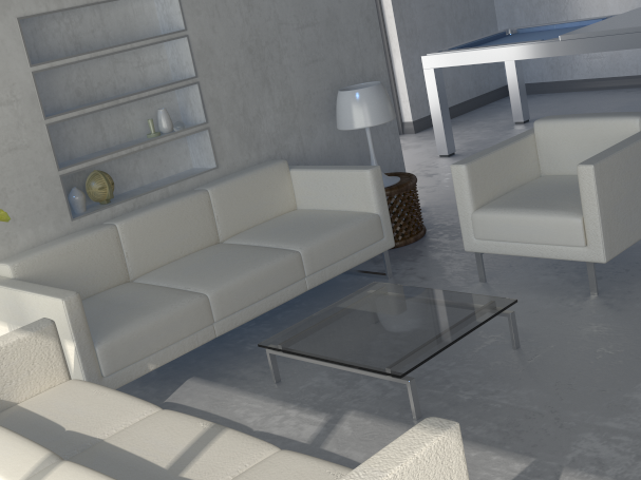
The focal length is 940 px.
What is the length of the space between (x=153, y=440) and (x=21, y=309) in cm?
139

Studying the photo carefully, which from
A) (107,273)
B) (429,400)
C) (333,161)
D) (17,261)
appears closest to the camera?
(429,400)

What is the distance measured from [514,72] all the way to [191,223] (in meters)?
4.27

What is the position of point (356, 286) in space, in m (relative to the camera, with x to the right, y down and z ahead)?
(0.19, 0.24, 4.88)

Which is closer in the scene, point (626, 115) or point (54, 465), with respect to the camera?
point (54, 465)

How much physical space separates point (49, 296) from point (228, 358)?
0.95 metres

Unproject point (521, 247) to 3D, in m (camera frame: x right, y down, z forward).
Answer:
(0.92, 0.03, 4.32)

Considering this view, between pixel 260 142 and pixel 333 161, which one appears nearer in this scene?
pixel 260 142

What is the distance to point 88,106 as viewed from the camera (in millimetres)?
4509

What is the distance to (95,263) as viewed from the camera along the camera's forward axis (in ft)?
14.2

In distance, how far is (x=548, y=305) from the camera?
414cm

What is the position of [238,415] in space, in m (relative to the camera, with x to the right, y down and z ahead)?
(-0.32, 0.69, 3.68)

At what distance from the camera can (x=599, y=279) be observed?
4.32 metres

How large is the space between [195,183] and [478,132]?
3.84 m

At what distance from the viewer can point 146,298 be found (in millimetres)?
4093

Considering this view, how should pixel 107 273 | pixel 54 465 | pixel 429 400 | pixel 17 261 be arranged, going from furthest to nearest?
pixel 107 273
pixel 17 261
pixel 429 400
pixel 54 465

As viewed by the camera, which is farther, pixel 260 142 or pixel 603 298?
pixel 260 142

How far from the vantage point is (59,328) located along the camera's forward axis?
3663 mm

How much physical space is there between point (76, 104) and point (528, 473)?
2.95 metres

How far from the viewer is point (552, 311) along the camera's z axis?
406 centimetres

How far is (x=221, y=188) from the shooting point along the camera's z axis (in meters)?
4.82

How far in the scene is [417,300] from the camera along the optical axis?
13.0 feet

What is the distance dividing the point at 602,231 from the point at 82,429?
2.31 m
